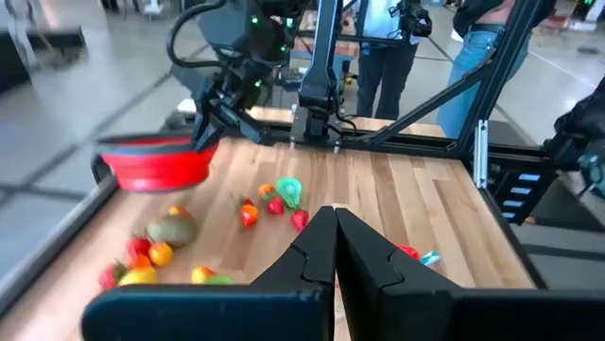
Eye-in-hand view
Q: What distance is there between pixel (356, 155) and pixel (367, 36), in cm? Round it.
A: 124
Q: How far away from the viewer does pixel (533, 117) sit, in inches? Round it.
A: 118
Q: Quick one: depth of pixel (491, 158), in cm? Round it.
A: 74
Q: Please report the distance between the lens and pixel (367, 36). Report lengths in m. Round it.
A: 1.72
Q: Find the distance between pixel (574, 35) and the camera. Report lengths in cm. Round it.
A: 478
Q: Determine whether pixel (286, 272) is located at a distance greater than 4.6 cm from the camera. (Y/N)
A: Y
